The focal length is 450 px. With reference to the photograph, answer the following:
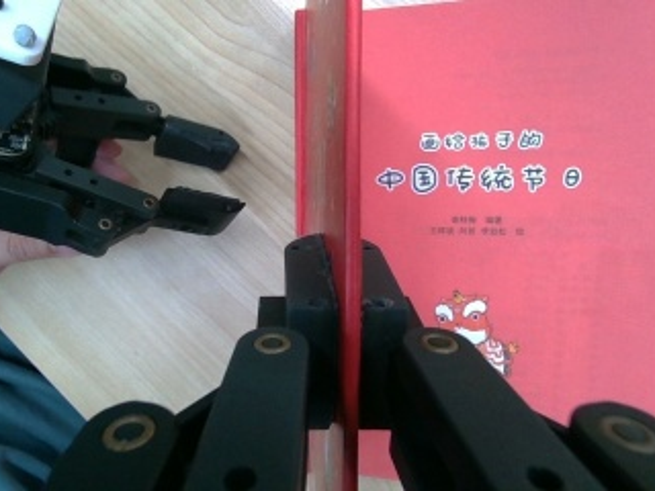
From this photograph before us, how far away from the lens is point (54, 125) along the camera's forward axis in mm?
186

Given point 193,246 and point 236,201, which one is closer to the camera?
point 236,201

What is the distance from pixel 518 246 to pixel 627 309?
0.189 ft

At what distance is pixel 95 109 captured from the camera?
193 mm

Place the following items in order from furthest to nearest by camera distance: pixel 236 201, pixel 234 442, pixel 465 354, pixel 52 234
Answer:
pixel 236 201
pixel 52 234
pixel 465 354
pixel 234 442

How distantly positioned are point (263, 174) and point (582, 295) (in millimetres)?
173

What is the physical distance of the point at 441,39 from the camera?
225 mm

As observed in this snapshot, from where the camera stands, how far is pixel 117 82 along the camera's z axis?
0.207 meters

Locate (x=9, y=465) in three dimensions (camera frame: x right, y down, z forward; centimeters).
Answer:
(-21.5, 14.9, 28.2)

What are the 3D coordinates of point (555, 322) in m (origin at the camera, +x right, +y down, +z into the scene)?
(0.113, 0.038, 0.230)

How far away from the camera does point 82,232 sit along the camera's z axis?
0.167 metres

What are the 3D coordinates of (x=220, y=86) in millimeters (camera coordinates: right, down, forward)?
(-60, -89, 245)

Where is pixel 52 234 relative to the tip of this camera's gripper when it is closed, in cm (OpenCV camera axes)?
(-10.7, -1.1, 5.2)

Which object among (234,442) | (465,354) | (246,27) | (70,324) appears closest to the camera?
(234,442)

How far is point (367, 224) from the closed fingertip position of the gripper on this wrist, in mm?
129

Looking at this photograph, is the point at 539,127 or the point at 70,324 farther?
the point at 70,324

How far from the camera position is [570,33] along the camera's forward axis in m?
0.216

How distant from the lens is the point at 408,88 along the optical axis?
230 mm

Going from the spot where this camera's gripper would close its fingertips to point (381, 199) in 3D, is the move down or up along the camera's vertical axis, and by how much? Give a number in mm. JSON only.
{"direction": "up", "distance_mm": 31}

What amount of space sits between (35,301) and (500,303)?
0.285 meters

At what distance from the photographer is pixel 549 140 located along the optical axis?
0.728 feet

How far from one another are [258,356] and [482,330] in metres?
0.189

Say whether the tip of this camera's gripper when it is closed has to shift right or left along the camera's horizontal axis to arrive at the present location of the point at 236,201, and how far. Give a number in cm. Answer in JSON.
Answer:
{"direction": "left", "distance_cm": 4.4}

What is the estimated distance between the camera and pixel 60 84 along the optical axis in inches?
7.67

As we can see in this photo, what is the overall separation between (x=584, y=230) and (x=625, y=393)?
8.3 centimetres

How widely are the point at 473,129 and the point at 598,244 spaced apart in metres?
0.081

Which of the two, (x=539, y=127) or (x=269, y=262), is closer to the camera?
(x=539, y=127)
